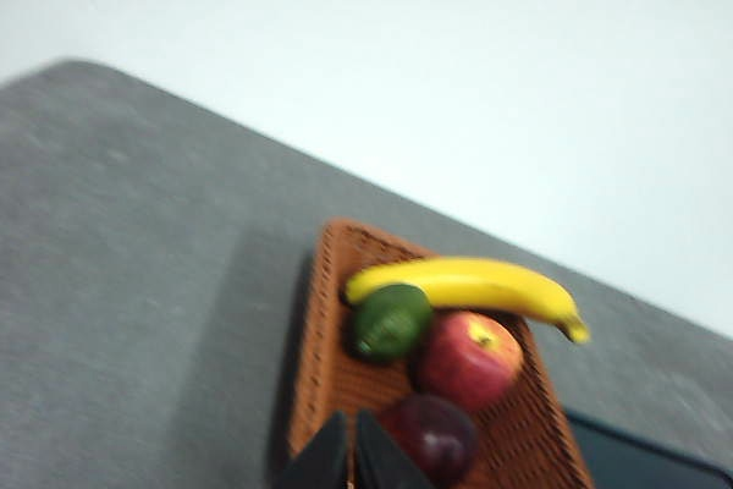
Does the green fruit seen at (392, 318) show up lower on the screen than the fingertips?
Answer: no
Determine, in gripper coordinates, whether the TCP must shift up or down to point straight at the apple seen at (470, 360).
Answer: down
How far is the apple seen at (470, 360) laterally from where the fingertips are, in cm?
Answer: right by 8.1cm
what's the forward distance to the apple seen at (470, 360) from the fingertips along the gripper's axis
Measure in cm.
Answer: 23.7cm
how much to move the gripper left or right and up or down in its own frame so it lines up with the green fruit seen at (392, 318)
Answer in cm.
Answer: right by 2.9cm, down by 8.5cm
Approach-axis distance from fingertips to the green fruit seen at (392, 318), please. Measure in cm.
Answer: 26.3cm
